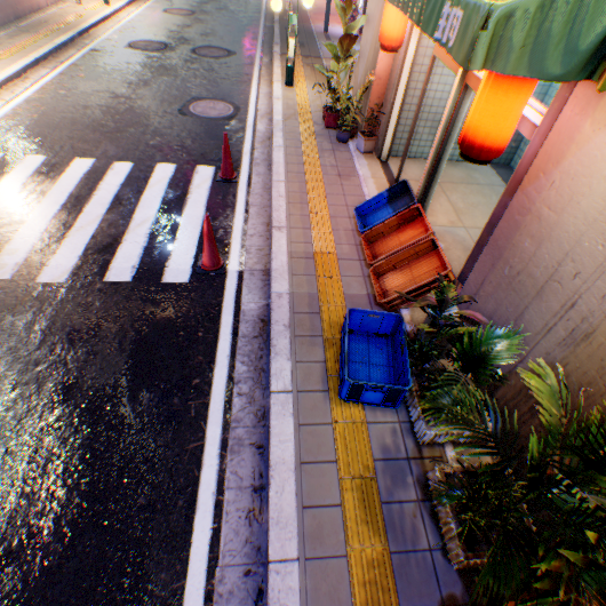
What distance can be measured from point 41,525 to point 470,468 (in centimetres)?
352

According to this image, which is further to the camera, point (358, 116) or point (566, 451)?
point (358, 116)

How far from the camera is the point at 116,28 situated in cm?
1294

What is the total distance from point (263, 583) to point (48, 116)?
942 cm

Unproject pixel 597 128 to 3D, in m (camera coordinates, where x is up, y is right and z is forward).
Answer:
(1.21, 2.04, 2.40)

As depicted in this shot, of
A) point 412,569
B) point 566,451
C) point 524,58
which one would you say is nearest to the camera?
point 524,58

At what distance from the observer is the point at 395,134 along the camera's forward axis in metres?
7.04

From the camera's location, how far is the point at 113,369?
13.3ft

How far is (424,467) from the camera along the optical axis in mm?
3430

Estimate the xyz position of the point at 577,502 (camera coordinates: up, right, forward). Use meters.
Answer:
(-1.07, 1.49, 2.01)

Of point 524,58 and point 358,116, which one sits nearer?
point 524,58

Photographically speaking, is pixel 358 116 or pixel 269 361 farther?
pixel 358 116

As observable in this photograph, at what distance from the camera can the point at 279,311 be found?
177 inches

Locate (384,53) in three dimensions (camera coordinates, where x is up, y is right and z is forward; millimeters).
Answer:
(4630, 1519, 6427)

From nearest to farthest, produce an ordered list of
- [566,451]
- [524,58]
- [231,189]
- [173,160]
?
[524,58] < [566,451] < [231,189] < [173,160]

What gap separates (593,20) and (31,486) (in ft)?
17.2

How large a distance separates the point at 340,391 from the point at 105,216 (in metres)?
4.56

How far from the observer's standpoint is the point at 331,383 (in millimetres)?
3898

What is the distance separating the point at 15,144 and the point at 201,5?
15.5m

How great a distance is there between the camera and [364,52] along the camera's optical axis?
748 centimetres

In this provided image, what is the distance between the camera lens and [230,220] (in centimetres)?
596

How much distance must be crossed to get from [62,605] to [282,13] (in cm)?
2142

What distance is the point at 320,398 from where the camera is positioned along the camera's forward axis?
12.4 ft
